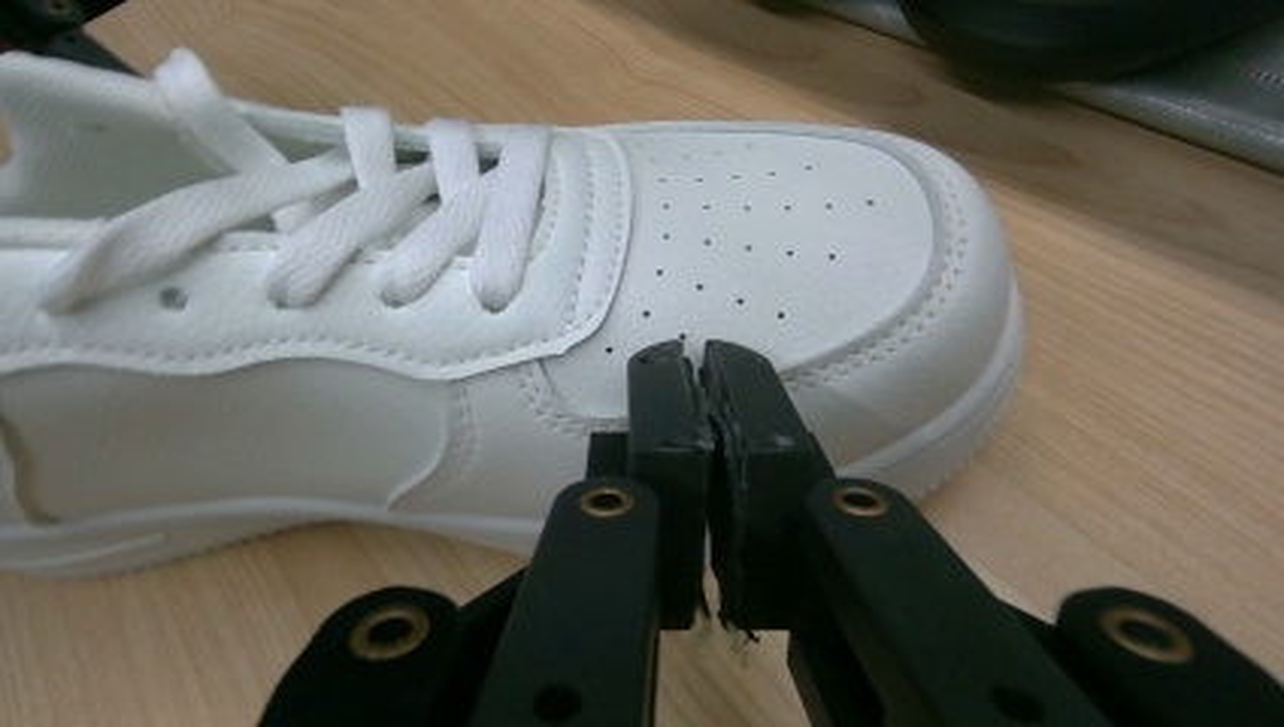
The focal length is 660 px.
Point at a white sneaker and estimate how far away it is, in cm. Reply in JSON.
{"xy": [310, 346], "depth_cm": 10.4}
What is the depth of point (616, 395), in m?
0.103
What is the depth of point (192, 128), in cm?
12.9
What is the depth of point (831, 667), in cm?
6.8
